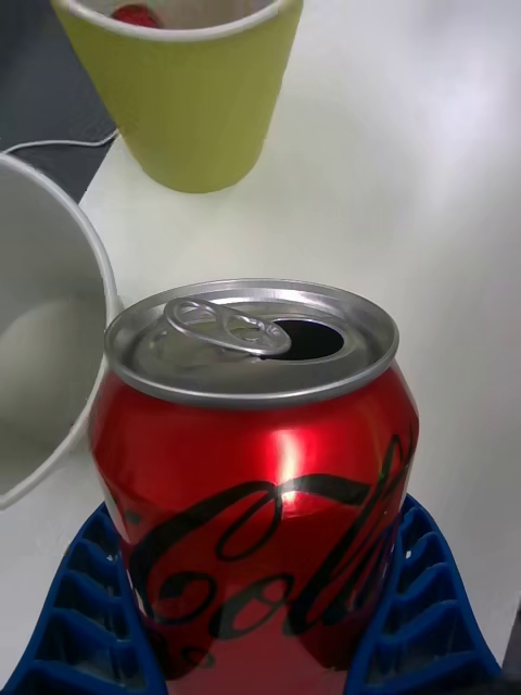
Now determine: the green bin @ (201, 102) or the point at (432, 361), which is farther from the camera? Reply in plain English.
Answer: Out of the green bin @ (201, 102) and the point at (432, 361), the one further from the camera is the point at (432, 361).
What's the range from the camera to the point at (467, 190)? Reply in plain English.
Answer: The point at (467, 190) appears at a camera distance of 51 cm.
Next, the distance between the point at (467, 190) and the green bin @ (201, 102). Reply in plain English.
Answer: The Euclidean distance from the point at (467, 190) to the green bin @ (201, 102) measures 35 cm.
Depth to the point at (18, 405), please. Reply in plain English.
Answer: Measured from the camera, the point at (18, 405) is 43 cm away.
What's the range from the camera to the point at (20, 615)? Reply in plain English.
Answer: The camera is separated from the point at (20, 615) by 40 cm.
